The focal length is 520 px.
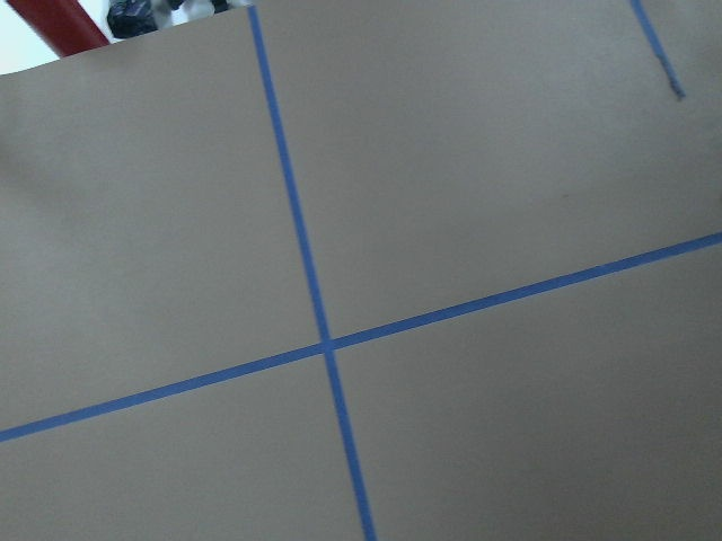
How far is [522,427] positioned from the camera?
18.36 inches

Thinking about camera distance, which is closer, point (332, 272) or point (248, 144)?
point (332, 272)

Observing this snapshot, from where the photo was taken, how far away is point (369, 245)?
51.8 centimetres

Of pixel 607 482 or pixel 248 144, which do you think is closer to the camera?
pixel 607 482

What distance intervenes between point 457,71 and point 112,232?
15.68 inches

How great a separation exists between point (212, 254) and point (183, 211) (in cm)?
5.8

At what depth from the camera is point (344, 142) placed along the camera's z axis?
21.52 inches

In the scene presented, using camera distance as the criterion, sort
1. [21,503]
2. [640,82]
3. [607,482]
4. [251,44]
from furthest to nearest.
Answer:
[251,44]
[640,82]
[21,503]
[607,482]

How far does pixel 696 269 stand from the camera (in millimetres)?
488

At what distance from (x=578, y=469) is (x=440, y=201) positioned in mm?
275

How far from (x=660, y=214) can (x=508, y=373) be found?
215mm

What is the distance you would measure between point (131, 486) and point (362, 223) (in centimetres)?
32.7

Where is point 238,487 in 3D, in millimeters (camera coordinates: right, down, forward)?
(-111, 193, 472)

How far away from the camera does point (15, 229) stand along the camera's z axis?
21.67 inches

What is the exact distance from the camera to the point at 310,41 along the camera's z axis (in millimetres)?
579

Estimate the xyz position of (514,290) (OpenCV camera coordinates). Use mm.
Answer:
(145, 16, 496)

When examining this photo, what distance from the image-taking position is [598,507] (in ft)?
1.464

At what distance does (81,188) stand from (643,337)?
57.8 centimetres

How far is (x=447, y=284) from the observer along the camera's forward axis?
0.502 m

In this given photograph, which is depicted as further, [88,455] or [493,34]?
[493,34]

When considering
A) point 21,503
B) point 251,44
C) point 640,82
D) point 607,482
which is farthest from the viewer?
point 251,44

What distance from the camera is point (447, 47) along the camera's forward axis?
565 millimetres

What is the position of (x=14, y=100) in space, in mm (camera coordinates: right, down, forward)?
(-392, -195, 589)
